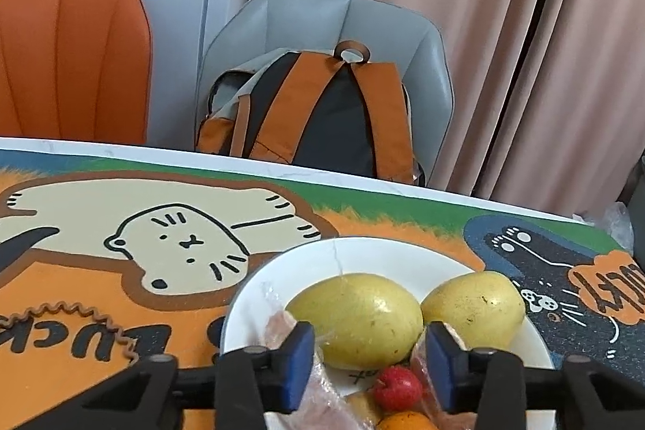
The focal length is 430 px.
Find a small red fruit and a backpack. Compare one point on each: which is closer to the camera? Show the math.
Small red fruit: pixel (398, 380), depth ~ 21.5 cm
Backpack: pixel (313, 116), depth ~ 66.9 cm
Compare the depths: 21.5 < 66.9
Closer: small red fruit
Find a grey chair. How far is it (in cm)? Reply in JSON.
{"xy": [336, 18], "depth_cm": 77.4}
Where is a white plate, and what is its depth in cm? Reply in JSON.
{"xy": [376, 252], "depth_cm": 31.8}
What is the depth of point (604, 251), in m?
0.486
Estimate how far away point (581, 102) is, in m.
1.557
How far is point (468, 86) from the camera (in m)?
1.500
